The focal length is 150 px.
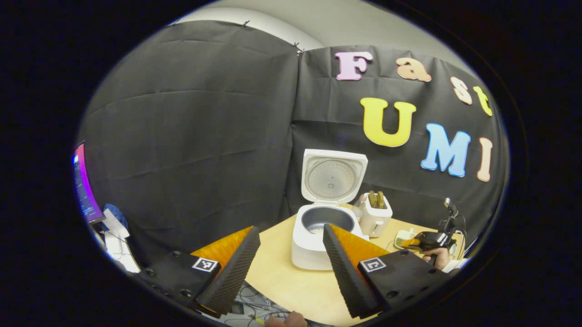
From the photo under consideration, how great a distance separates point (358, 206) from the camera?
23.80 inches

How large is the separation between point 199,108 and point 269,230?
0.799 metres

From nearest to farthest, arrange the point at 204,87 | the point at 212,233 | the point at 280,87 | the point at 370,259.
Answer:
the point at 370,259 → the point at 204,87 → the point at 212,233 → the point at 280,87

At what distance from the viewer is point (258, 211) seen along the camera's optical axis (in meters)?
1.044

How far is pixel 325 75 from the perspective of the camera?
36.76 inches

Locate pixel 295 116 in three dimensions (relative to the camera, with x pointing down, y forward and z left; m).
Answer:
(-0.469, 1.145, -0.031)

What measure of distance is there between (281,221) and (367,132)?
3.679 ft

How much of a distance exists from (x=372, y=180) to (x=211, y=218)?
3.496 ft

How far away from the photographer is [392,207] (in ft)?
2.495

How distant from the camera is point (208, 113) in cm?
63.9

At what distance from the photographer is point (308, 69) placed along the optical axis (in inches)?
40.10

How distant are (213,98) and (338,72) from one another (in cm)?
91.9

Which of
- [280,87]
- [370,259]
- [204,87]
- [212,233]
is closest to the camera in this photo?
[370,259]

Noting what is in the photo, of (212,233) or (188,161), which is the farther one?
(212,233)

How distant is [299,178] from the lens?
1.188m

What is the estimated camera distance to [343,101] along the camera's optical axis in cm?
88.6

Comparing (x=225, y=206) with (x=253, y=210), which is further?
(x=253, y=210)

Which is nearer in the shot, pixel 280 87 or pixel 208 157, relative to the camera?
pixel 208 157

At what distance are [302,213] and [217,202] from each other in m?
0.543

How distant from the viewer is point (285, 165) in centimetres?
117.4

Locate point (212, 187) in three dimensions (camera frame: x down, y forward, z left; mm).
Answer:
(141, 745, 462)

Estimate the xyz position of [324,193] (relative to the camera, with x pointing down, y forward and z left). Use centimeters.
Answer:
(14.0, 62.0, -14.5)

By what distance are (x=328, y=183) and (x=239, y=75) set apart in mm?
878
